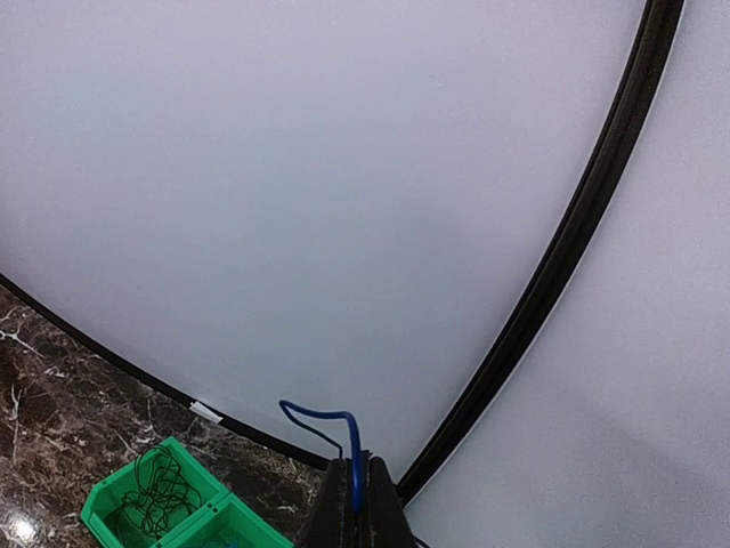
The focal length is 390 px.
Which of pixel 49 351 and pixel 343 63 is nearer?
pixel 343 63

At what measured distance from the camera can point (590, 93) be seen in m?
0.32

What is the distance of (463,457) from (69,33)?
84.9cm

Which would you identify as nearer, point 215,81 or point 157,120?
point 215,81

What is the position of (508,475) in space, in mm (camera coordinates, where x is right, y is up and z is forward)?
(152, -197, 331)

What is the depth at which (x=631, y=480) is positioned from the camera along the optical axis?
0.558 feet

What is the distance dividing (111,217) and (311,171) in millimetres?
351

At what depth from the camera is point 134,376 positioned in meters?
0.65

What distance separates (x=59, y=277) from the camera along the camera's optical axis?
0.63 m

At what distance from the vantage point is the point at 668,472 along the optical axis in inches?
5.66

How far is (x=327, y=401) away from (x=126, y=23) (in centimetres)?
62.1

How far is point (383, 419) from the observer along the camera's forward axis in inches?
22.17

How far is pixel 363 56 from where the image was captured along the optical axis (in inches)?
14.07

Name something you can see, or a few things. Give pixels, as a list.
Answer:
- blue cable (331, 413)

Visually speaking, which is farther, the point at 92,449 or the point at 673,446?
the point at 92,449

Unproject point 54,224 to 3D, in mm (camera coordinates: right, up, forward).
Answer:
(-557, 94, 575)

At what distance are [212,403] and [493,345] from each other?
1.613ft

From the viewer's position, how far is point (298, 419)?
0.61 metres
